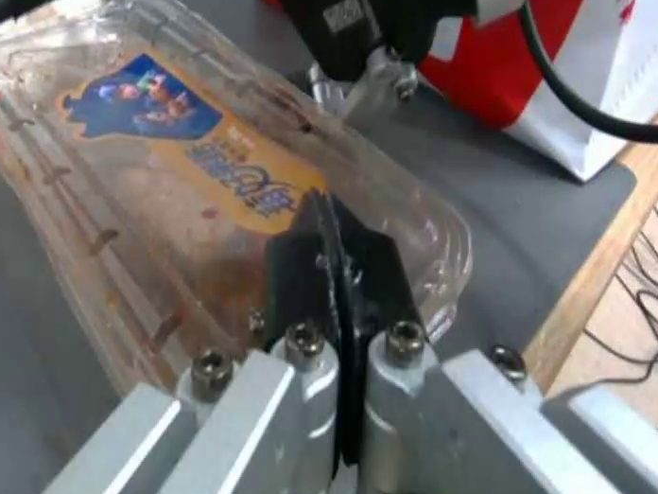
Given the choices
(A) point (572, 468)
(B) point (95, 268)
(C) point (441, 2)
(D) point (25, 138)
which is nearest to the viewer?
(A) point (572, 468)

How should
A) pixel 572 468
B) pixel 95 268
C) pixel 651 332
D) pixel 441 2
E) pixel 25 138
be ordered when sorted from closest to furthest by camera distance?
1. pixel 572 468
2. pixel 441 2
3. pixel 95 268
4. pixel 25 138
5. pixel 651 332

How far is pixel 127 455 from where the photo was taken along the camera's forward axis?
69 mm

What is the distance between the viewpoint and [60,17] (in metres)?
0.229

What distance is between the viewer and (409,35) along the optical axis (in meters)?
0.141

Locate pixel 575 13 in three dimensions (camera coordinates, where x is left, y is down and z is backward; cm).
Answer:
(-12.0, -8.6, -23.4)

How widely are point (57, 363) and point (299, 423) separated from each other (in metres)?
0.096

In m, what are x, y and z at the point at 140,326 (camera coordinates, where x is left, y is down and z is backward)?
(0.062, 0.020, -0.145)

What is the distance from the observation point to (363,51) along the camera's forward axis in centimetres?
14.8

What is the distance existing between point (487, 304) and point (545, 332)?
2.4cm

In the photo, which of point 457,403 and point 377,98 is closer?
point 457,403

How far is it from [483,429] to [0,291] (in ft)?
0.524

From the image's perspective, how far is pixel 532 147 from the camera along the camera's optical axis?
28.0cm

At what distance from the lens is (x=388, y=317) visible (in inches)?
4.16

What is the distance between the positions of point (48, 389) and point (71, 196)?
6.1 centimetres

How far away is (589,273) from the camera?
0.225 metres

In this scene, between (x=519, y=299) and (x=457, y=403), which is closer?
(x=457, y=403)

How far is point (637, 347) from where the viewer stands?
4.160ft

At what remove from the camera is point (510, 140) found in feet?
0.950

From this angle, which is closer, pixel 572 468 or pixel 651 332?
pixel 572 468

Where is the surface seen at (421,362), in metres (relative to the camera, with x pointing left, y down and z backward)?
(-0.018, 0.018, -0.097)

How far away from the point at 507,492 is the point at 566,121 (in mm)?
228

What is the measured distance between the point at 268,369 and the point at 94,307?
0.302 feet
